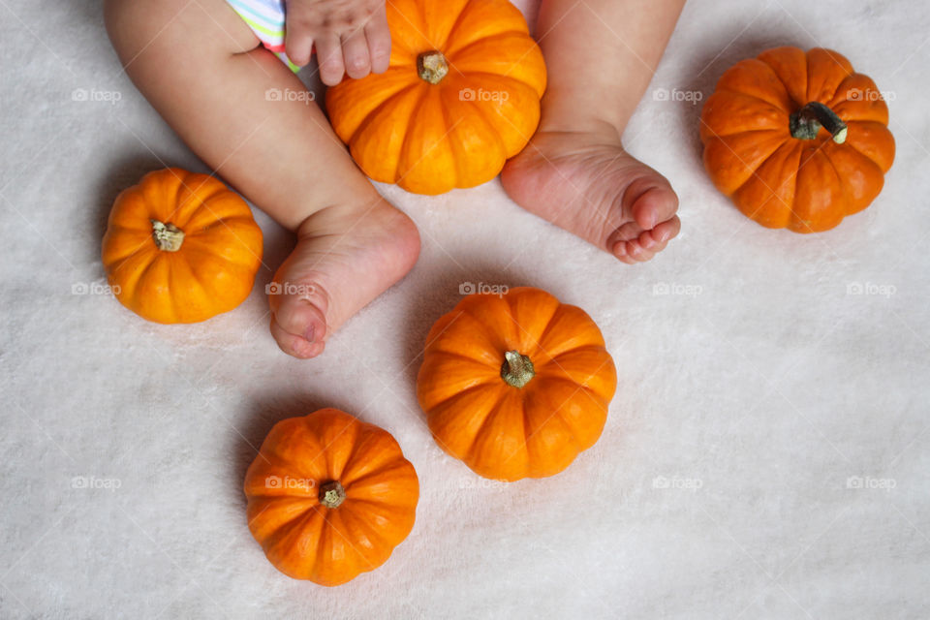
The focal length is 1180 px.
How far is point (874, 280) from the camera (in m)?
0.565
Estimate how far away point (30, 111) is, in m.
0.570
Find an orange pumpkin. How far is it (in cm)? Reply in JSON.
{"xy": [797, 139], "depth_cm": 53.3}
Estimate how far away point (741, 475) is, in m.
0.542
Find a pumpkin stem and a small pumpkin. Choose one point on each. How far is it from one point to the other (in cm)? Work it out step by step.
Pumpkin stem: at (816, 121), depth: about 52.7 cm
Small pumpkin: at (515, 384), depth: about 49.9 cm
Offset across the image: about 17.8 cm
Depth offset = 52.7 - 49.9 = 2.8 cm
Total distance = sqrt(offset across the image^2 + depth offset^2) = sqrt(17.8^2 + 2.8^2) = 18.0 cm
